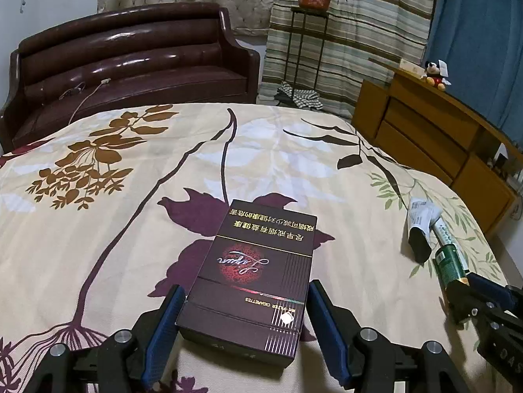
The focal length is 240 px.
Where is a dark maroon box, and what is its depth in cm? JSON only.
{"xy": [244, 305], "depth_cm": 10.4}
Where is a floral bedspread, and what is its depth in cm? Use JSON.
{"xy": [72, 234], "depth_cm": 15.2}
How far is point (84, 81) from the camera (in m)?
1.206
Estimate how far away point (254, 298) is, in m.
0.106
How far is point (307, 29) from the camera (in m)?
1.404
